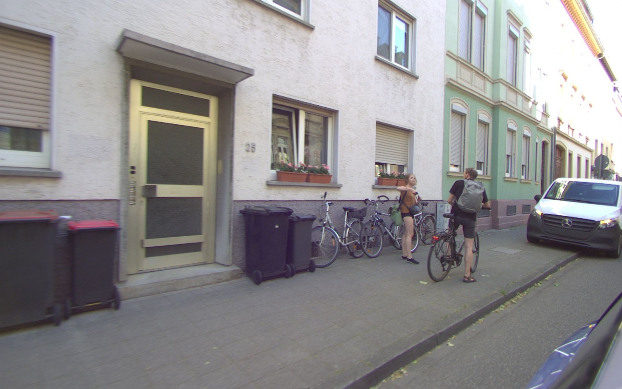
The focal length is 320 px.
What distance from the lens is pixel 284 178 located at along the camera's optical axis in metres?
5.44

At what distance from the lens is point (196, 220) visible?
4.78 m

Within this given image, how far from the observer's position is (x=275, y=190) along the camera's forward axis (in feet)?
17.8

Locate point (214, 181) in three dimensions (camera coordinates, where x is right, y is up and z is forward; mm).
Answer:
(-1418, 140, 4948)

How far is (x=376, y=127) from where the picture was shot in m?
7.19

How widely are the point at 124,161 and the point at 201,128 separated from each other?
4.11 feet

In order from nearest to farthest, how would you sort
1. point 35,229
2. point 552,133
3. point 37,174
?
point 35,229 < point 37,174 < point 552,133

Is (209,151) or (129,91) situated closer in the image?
(129,91)

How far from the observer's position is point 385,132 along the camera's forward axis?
7.65 meters

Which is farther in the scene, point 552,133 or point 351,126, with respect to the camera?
point 552,133

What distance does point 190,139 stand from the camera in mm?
4670

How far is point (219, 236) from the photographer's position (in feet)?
16.1

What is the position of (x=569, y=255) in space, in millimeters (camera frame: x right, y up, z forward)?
(5994, -1415, 7348)

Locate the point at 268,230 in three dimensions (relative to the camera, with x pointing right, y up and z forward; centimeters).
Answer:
(-53, -54, 449)

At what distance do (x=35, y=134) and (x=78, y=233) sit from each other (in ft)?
4.64

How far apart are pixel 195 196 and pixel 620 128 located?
46.1 m

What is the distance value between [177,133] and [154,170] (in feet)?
1.97

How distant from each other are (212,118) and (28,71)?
6.95ft

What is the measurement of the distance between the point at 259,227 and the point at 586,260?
764 cm

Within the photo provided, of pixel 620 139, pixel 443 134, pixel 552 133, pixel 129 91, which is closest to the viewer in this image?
pixel 129 91

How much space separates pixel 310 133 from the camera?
6628mm

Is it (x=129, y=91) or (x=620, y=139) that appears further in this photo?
(x=620, y=139)

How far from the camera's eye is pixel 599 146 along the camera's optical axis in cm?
2643
